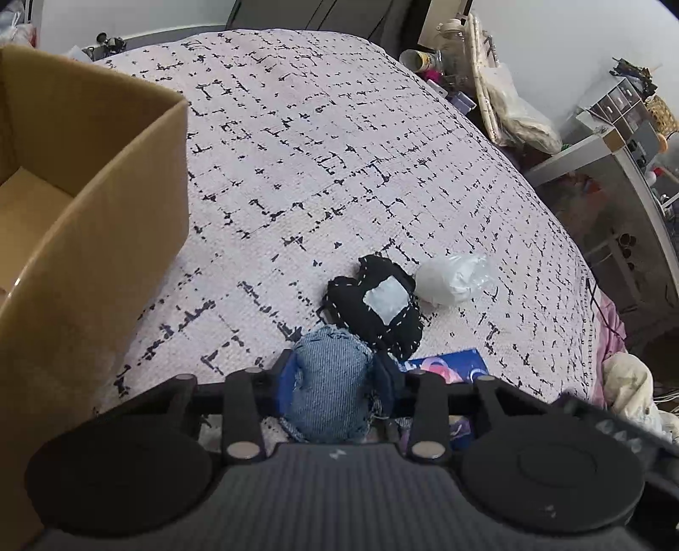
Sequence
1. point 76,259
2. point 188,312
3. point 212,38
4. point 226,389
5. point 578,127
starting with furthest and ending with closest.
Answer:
point 578,127, point 212,38, point 188,312, point 226,389, point 76,259

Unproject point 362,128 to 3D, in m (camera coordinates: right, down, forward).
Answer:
(0.024, -0.149, 0.279)

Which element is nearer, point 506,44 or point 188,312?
point 188,312

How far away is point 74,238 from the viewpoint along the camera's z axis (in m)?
0.052

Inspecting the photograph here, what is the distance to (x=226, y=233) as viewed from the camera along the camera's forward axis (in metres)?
0.170

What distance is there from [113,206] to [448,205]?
279 millimetres

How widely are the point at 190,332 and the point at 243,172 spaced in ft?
0.367

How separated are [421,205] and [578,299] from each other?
0.314 m

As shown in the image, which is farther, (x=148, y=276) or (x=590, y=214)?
(x=590, y=214)

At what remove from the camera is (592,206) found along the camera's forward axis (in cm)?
64.2

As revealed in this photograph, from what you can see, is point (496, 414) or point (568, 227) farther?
point (568, 227)

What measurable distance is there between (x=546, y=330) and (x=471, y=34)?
0.671 m

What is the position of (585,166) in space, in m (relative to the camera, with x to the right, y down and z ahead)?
(0.697, -0.326, 0.636)

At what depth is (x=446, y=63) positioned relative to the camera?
600 mm

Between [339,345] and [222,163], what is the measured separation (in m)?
0.141

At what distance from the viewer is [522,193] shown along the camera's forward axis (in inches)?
16.43

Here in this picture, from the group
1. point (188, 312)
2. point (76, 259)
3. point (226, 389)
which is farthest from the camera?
point (188, 312)

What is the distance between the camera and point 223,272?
0.527 feet

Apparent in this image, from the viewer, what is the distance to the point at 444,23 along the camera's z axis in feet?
1.793

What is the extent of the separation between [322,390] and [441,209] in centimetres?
20.7

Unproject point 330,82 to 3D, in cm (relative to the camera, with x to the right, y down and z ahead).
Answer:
(-0.7, -22.7, 30.5)

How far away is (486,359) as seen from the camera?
0.695 ft

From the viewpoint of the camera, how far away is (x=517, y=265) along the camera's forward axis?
309 mm
